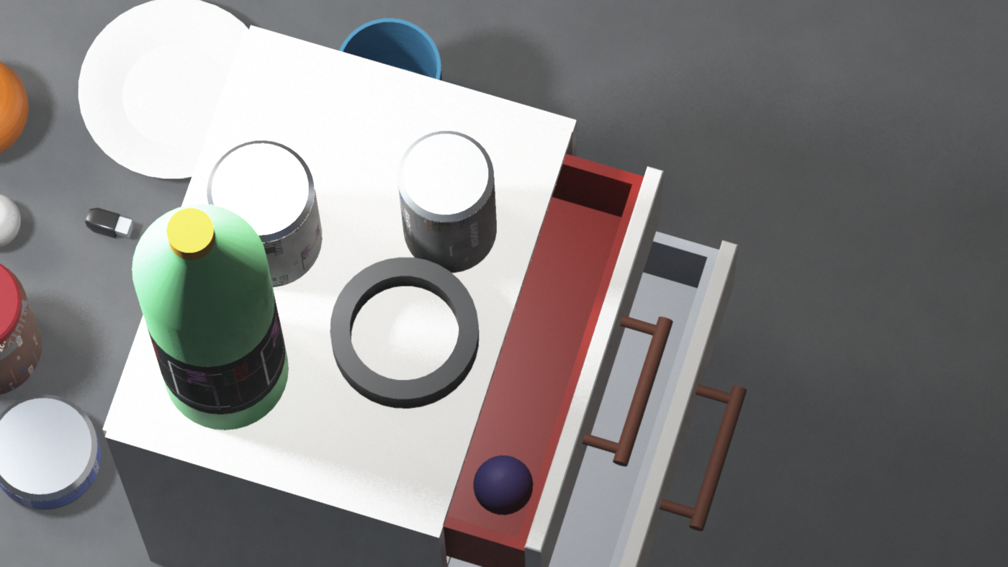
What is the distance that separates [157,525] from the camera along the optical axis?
132.21 inches

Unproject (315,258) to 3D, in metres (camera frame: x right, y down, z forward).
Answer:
(-0.132, -0.017, 3.174)

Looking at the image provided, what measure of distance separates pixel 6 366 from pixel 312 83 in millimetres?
400

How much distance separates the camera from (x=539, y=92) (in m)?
3.595

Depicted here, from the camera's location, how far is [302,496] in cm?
313.1

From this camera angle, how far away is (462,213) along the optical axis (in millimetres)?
3064

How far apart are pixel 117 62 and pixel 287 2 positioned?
14.5 centimetres

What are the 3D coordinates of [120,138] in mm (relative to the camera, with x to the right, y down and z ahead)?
(-304, -115, 3575)

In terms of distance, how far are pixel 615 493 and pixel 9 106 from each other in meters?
0.579

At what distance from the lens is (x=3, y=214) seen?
3.528 meters

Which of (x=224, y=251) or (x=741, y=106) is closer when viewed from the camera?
(x=224, y=251)

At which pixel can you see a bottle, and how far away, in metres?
(212, 316), 2.915 metres

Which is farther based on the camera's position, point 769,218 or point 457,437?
point 769,218

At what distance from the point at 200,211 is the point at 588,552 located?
0.599m

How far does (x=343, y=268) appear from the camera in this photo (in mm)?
3180

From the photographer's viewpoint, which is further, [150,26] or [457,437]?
[150,26]

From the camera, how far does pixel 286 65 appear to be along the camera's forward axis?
10.587ft

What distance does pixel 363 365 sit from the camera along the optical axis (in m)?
3.133
